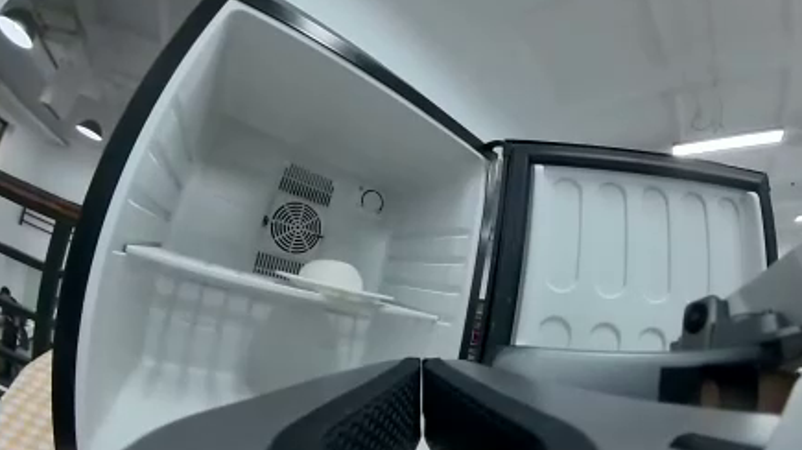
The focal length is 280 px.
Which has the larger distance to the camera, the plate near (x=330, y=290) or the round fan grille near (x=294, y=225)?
The round fan grille.

